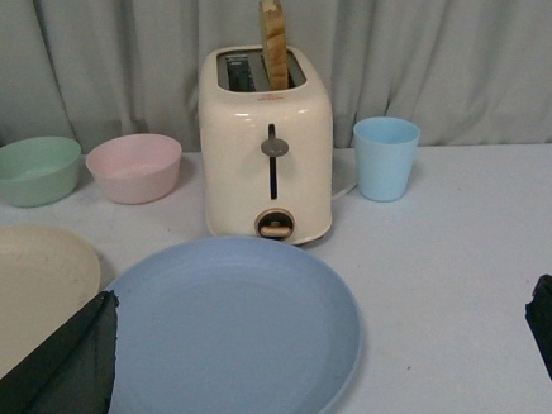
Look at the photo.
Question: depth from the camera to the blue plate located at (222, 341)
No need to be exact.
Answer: From where the picture was taken, the blue plate located at (222, 341) is about 43 cm away.

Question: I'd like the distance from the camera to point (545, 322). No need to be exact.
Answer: The estimated depth of point (545, 322) from the camera is 10 cm.

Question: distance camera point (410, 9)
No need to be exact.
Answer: The depth of point (410, 9) is 59 cm.

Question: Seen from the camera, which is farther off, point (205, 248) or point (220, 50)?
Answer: Comparing how far point (205, 248) and point (220, 50) are from the camera, the farther is point (220, 50).

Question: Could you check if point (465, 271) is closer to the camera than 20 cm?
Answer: no

